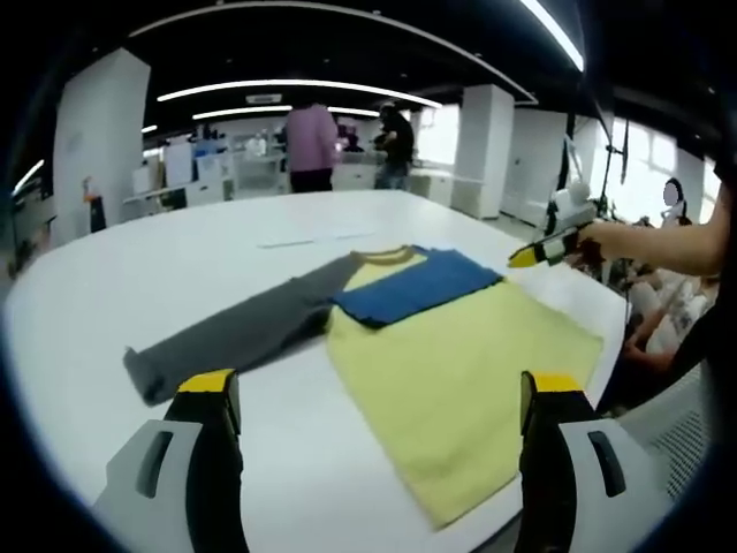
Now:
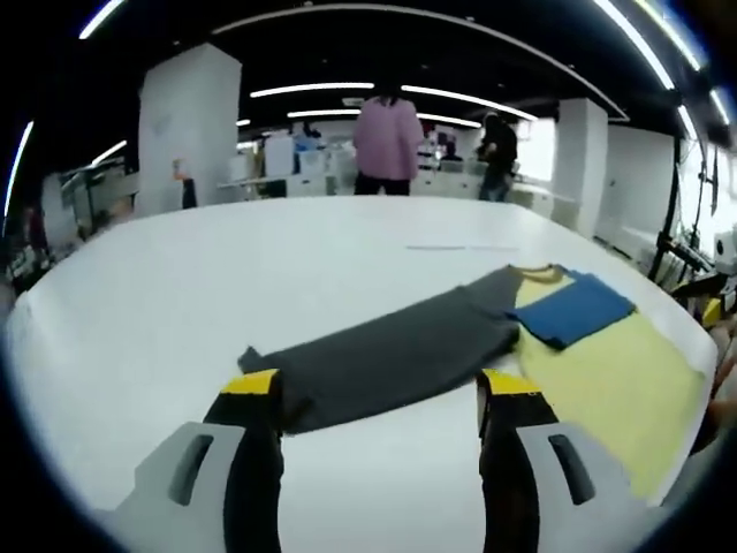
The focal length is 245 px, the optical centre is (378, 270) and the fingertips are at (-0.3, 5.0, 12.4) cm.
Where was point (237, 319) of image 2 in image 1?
[124, 329]
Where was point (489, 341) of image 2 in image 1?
[293, 325]
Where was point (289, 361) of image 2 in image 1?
[155, 354]
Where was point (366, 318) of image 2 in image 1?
[209, 314]
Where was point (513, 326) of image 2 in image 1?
[322, 309]
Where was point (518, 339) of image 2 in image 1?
[327, 320]
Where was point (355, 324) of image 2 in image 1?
[200, 320]
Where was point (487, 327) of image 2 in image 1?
[298, 312]
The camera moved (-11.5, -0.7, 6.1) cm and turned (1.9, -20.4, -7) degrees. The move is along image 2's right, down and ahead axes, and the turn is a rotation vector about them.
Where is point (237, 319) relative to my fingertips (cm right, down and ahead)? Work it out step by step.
Same point in image 1: (124, 329)
Lens distortion: too large to triangulate
Depth ≈ 25.9 cm
Right of the camera ≈ -17.1 cm
Down from the camera ≈ 5.9 cm
Offset = (right, down, depth) - fingertips = (-17.1, 5.9, 25.9) - (-0.3, 5.0, 12.4) = (-16.8, 0.9, 13.5) cm
Between the fingers? no
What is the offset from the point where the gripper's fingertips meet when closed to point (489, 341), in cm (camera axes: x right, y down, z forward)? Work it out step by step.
Same point in image 1: (293, 325)
Lens distortion: too large to triangulate
Depth ≈ 22.6 cm
Right of the camera ≈ 11.5 cm
Down from the camera ≈ 7.3 cm
Offset = (right, down, depth) - fingertips = (11.5, 7.3, 22.6) - (-0.3, 5.0, 12.4) = (11.8, 2.3, 10.2) cm
Between the fingers? no
